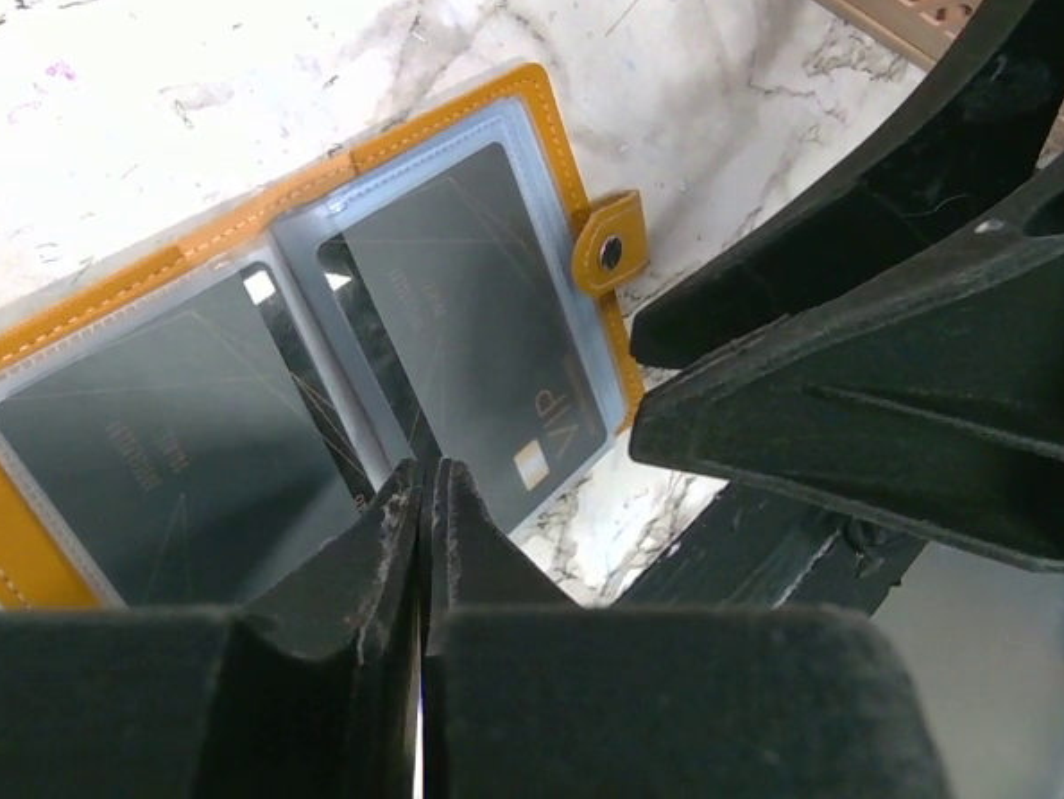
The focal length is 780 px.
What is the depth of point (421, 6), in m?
0.173
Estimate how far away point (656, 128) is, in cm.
22.3
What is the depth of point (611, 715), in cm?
3.1
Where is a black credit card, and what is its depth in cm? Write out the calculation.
Position in the image: (176, 439)
Endpoints: (71, 528), (325, 391)
Size in pixels = √((325 − 71)² + (528 − 391)²) = 289 px
Physical size ≈ 5.3 cm
Distance from the camera = focal length × physical size ÷ size in pixels = 780 × 5.3 ÷ 289 = 14.3 cm
